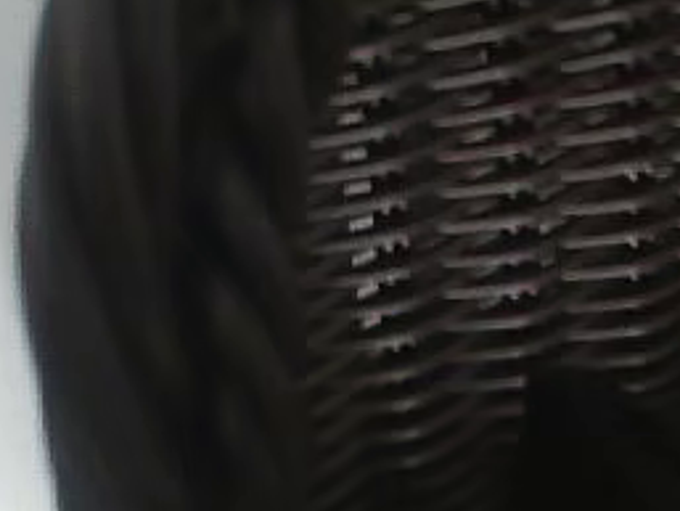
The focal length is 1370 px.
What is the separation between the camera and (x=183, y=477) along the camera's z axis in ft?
0.291

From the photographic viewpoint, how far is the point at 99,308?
0.083 m

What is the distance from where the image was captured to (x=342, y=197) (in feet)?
0.660

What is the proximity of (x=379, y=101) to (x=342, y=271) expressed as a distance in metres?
0.027

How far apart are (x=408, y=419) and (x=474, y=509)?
0.023 metres

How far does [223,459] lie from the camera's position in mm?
88

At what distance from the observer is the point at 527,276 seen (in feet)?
0.718

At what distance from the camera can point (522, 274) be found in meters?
0.218

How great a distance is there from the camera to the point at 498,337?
0.729ft

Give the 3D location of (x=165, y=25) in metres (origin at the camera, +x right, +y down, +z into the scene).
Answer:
(-0.010, -0.013, 0.078)

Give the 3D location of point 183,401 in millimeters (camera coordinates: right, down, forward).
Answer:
(-10, 9, 87)

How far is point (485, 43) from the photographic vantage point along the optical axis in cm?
20.0

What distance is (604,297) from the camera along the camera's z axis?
0.225 m

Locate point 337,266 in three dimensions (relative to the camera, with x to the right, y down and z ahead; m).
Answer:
(0.000, 0.002, 0.206)

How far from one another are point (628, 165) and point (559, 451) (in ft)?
0.347
